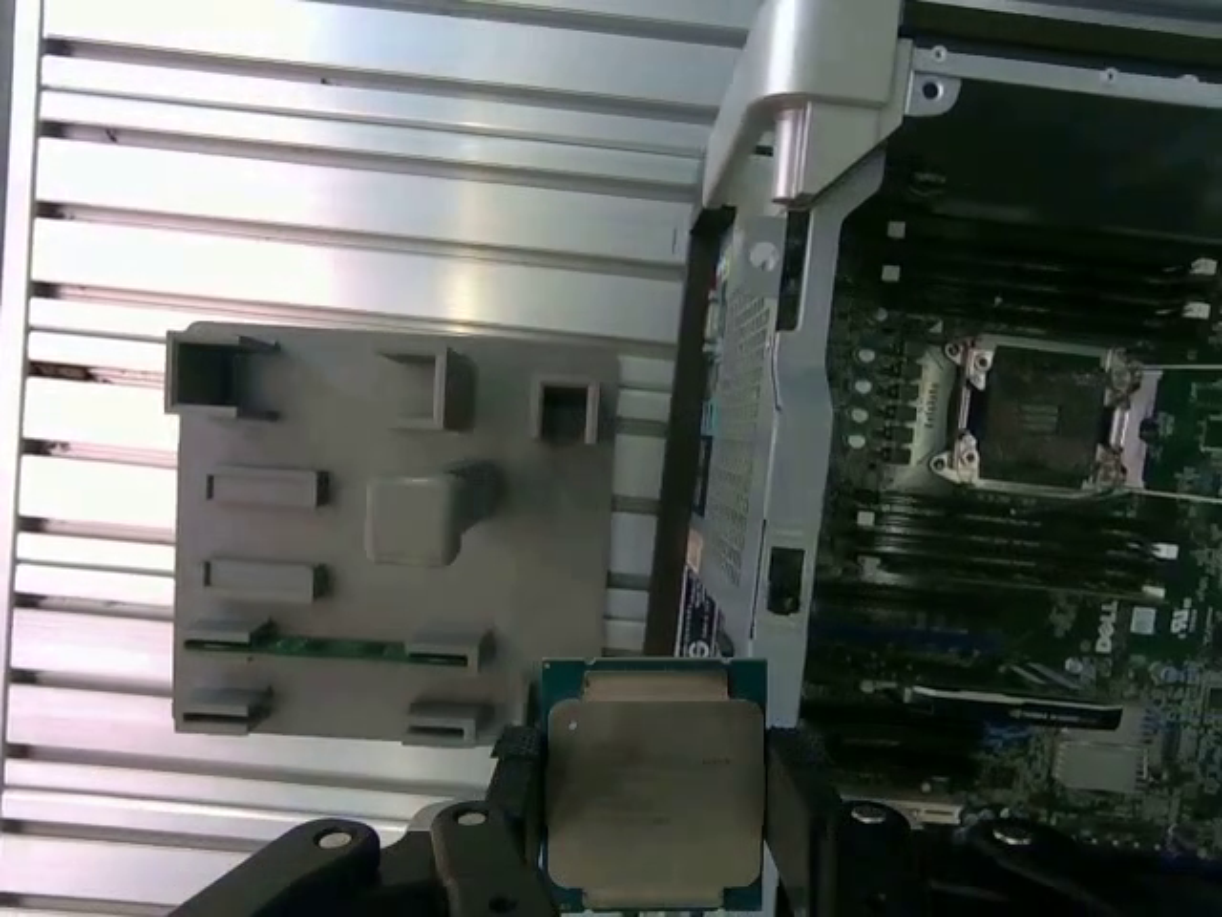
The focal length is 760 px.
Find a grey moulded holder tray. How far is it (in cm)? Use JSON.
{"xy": [396, 495], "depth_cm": 24.0}
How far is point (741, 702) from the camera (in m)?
0.143
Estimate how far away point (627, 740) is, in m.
0.142
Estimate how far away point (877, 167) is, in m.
0.229
